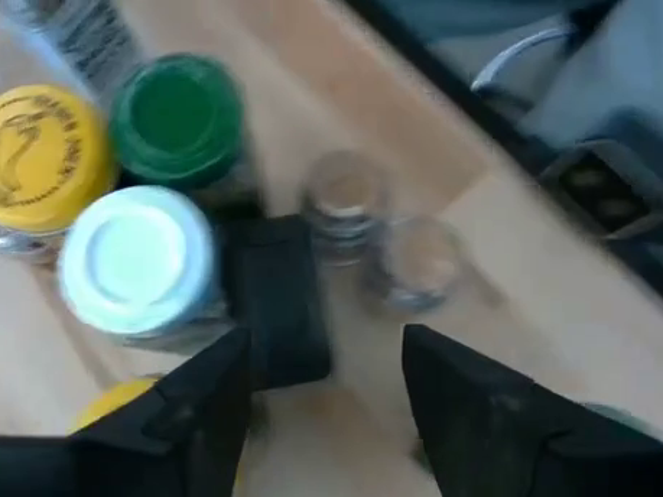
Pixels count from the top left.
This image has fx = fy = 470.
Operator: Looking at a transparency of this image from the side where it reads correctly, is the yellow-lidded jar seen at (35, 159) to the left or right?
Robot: left
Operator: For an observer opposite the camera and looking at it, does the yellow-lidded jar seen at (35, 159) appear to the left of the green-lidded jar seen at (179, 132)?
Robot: no
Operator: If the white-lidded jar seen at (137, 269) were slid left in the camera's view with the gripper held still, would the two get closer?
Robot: no
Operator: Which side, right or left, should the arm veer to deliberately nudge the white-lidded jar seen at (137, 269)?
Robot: left
